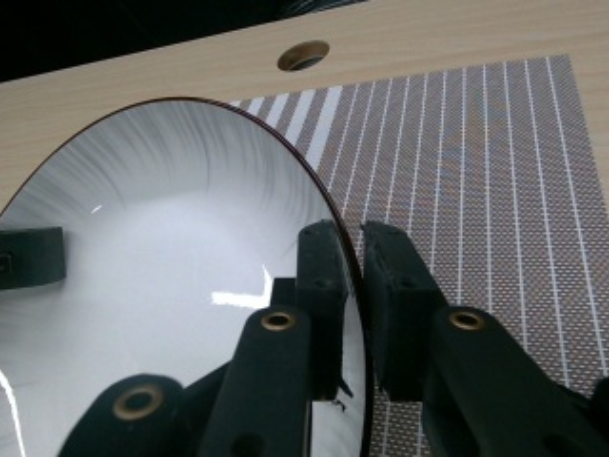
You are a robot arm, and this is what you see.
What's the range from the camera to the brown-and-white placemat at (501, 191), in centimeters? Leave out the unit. 21.2
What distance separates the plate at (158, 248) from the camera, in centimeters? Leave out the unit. 17.5
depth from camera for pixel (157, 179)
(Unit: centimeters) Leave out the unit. 17.4
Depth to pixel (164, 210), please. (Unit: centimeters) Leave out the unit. 17.5
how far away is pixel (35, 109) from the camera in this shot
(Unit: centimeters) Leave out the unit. 49.6
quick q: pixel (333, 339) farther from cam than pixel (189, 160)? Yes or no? no
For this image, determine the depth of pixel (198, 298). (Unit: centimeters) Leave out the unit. 16.3
